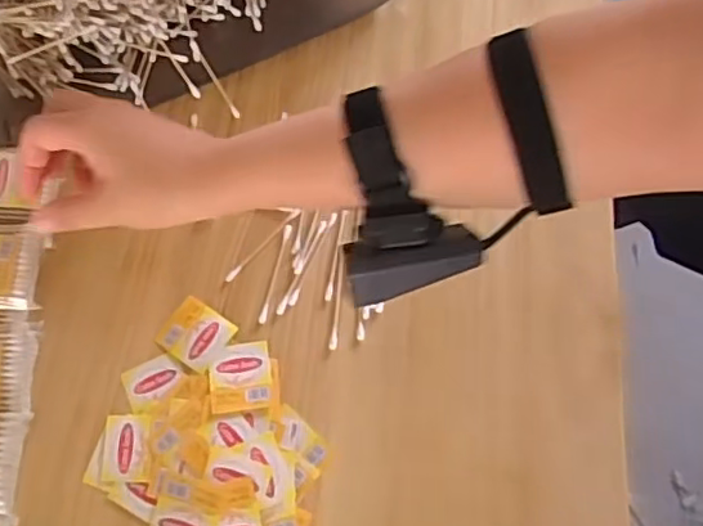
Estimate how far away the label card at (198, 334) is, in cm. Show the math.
Edge pixels: (216, 310), (176, 361)
Actual size ≈ 4.2 cm
Size in the image = √((216 − 176)² + (361 − 310)²) = 65 px
Focal length ≈ 740 px
Distance from the camera = focal length × actual size ÷ size in the image = 740 × 4.2 ÷ 65 = 47.8 cm
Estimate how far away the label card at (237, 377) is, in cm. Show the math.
Edge pixels: (242, 342), (242, 413)
Actual size ≈ 4.5 cm
Size in the image = 413 − 342 = 71 px
Distance from the camera = focal length × actual size ÷ size in the image = 740 × 4.5 ÷ 71 = 46.9 cm
